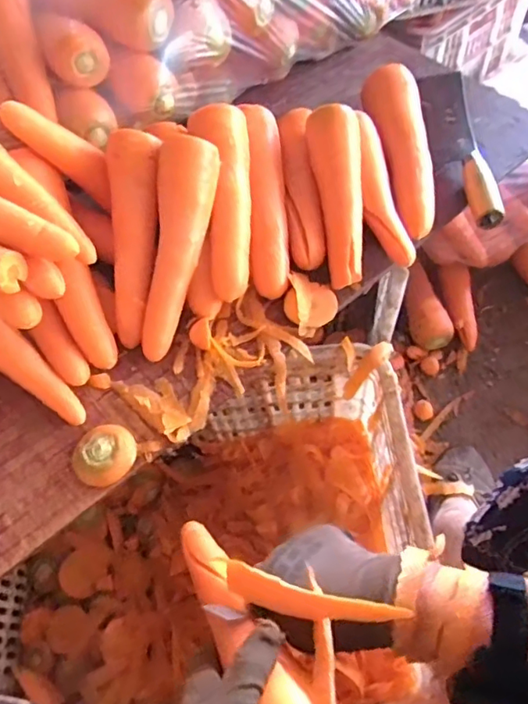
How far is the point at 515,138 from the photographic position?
65.6 centimetres

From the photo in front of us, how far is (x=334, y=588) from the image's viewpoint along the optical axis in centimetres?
38.3

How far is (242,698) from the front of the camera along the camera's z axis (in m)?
0.330

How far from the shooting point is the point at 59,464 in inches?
19.10

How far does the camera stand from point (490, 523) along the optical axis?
23.28 inches

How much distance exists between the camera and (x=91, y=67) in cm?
53.4

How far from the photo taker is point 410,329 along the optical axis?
3.005 ft

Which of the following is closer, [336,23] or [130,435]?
[130,435]

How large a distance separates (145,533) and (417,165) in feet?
1.910

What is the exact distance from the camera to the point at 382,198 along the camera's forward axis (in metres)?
0.581

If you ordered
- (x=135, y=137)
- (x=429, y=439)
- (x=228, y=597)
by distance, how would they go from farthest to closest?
1. (x=429, y=439)
2. (x=135, y=137)
3. (x=228, y=597)

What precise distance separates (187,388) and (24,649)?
0.452m

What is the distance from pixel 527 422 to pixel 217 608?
2.038 feet

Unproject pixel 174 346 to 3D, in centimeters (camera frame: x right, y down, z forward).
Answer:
(-8.8, -0.6, 53.7)

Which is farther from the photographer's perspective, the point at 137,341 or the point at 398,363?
the point at 398,363

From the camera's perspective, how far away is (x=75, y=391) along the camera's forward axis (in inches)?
20.21

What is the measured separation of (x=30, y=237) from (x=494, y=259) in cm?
70.1

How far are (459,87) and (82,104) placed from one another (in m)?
0.458

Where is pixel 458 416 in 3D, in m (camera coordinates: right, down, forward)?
(0.299, 0.099, 0.844)

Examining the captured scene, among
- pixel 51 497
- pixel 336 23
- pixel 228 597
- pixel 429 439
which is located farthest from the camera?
pixel 429 439

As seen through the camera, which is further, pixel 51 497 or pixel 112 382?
pixel 112 382

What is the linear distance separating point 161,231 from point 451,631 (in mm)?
399

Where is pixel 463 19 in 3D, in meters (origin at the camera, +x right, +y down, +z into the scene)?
(0.332, -0.554, 0.910)
